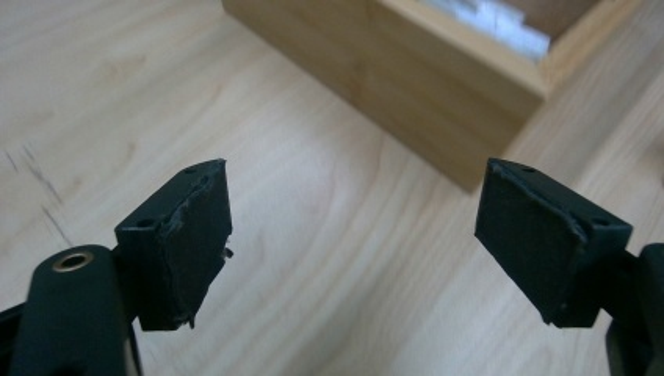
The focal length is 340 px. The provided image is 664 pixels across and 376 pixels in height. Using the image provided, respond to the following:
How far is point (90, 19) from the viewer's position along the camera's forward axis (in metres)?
0.254

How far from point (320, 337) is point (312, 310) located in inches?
0.46

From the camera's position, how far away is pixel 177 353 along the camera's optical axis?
0.143 meters

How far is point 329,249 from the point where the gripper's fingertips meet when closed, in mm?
65

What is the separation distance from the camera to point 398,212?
0.180m

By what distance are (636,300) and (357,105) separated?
177 mm

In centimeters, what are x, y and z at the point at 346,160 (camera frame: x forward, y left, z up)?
(19.6, -0.9, 1.6)

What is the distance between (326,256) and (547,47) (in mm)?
133

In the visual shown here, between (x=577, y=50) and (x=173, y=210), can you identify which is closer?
(x=173, y=210)

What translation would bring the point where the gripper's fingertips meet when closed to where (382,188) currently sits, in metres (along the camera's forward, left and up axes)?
(0.075, -0.018, 0.002)

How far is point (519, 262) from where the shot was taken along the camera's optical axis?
70mm

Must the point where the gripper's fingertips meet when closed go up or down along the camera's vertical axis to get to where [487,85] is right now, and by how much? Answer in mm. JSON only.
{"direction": "up", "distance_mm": 44}

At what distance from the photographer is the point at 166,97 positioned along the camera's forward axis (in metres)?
0.216

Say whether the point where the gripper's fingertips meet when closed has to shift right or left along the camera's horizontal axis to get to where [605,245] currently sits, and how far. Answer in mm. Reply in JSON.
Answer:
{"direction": "right", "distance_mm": 34}

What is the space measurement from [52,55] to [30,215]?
0.418 feet

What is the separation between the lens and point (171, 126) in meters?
0.205

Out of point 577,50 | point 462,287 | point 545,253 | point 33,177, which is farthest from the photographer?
point 33,177

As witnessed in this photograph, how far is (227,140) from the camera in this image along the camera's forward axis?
0.658 feet

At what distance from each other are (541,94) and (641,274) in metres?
0.091

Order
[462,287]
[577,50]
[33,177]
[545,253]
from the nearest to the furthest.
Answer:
[545,253] < [577,50] < [462,287] < [33,177]

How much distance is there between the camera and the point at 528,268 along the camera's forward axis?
68 mm

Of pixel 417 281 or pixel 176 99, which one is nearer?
pixel 417 281

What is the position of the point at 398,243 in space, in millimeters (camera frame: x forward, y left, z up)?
(171, -33, -28)

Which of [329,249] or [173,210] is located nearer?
[173,210]

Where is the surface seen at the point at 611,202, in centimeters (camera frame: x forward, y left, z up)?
(18.7, -15.5, -0.8)

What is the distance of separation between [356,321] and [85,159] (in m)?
0.173

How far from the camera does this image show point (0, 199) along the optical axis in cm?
17.6
